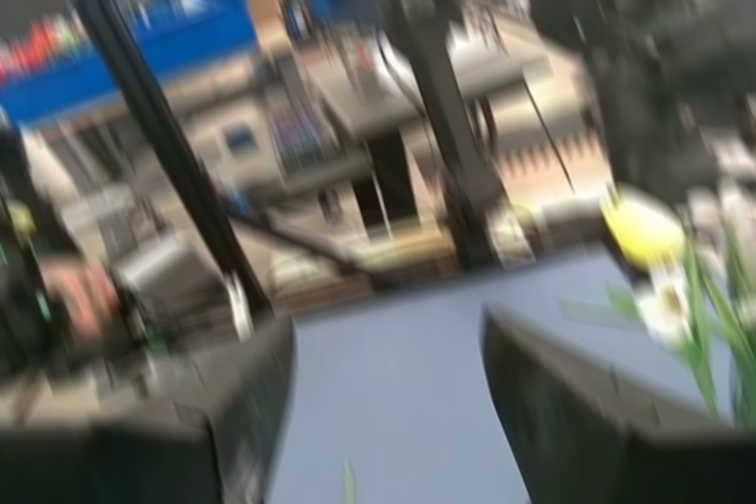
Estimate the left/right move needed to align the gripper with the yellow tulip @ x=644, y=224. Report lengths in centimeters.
right: 15.8 cm
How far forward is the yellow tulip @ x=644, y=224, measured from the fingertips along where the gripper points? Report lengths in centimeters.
15.1 cm
